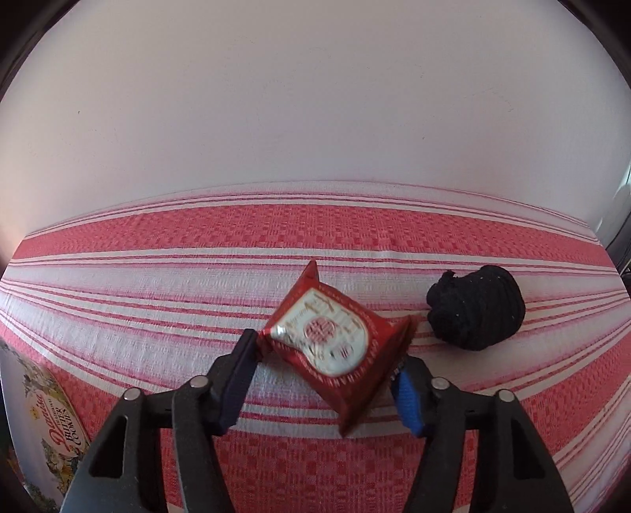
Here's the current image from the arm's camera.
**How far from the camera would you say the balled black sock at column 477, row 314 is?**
~10.3 cm

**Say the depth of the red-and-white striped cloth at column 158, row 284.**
~14.6 cm

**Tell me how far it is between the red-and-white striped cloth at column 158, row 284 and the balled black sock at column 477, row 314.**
~19.8 cm

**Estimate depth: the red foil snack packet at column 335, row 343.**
~9.0 cm

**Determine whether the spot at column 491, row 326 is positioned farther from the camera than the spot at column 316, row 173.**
No

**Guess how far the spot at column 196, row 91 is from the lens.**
~15.0 cm

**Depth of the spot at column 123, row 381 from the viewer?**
~10.0 cm

